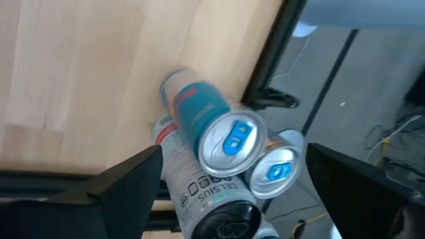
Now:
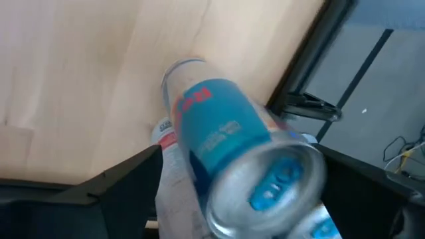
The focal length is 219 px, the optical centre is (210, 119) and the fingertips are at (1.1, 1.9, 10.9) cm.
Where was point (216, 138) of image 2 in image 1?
[200, 115]
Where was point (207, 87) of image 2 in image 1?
[193, 87]
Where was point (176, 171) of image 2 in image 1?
[175, 148]
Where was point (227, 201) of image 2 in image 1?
[210, 153]
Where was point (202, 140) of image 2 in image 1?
[193, 117]
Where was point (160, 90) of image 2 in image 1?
[158, 94]
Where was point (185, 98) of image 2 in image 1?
[180, 96]
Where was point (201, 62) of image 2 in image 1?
[188, 70]
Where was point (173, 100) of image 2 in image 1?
[171, 98]
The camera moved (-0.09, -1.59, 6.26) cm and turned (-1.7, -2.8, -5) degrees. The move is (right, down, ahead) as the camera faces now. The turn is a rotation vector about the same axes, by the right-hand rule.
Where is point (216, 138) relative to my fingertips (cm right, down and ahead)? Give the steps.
Same point in image 1: (200, 115)
Lens distortion: small
Without the rotation = (200, 115) rotated by (1.7, 2.8, 5) degrees = (211, 108)
Shift in y = 108 - 138 = -30 px
Pixels from centre = 108 - 119 = -11 px
Depth = (focal length × move down - pixels from centre × move ahead) / shift = (219 × (-1.59) - (-11) × 6.26) / (-30) = (-348.21 - (-68.86)) / (-30) = -279.35 / (-30) = 9.3 cm
Right of the camera = (x - centre x) × depth / focal length = (216 - 210) × 9.3 / 219 = 0.3 cm
Down from the camera = (y - centre y) × depth / focal length = (138 - 119) × 9.3 / 219 = 0.8 cm
From the fingertips = (right, down, depth) - fingertips = (0.3, 0.8, 9.3) - (1.1, 1.9, 10.9) = (-0.8, -1.1, -1.6) cm
Between the fingers? maybe
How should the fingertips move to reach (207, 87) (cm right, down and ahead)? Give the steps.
Same point in image 1: (193, 87)
Lens distortion: small
Without the rotation = (193, 87) rotated by (1.7, 2.8, 5) degrees = (207, 80)
Shift in y = 80 - 87 = -7 px, too small to triangulate
Estimated depth ≈ 13.1 cm
Right of the camera = (x - centre x) × depth / focal length = (207 - 210) × 13.1 / 219 = -0.2 cm
Down from the camera = (y - centre y) × depth / focal length = (87 - 119) × 13.1 / 219 = -1.9 cm
From the fingertips = (right, down, depth) - fingertips = (-0.2, -1.9, 13.1) - (1.1, 1.9, 10.9) = (-1.3, -3.8, 2.2) cm
Between the fingers? no
